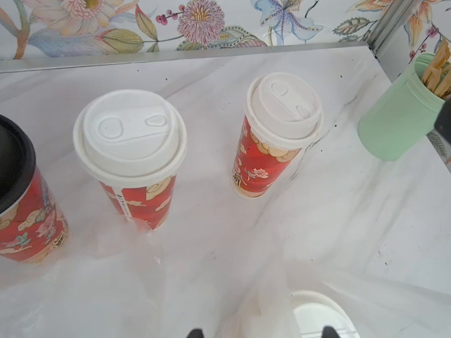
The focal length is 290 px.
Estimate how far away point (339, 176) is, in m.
0.509
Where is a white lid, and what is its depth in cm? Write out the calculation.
Location: (283, 105)
Edge pixels: (246, 110), (322, 110)
Size in pixels = 322 − 246 = 76 px
Physical size ≈ 7.8 cm
Distance = focal length × physical size ÷ size in pixels = 290 × 7.8 ÷ 76 = 29.8 cm
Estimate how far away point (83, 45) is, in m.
0.474
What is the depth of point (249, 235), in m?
0.414
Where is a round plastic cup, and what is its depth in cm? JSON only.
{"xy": [128, 128], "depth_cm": 23.3}
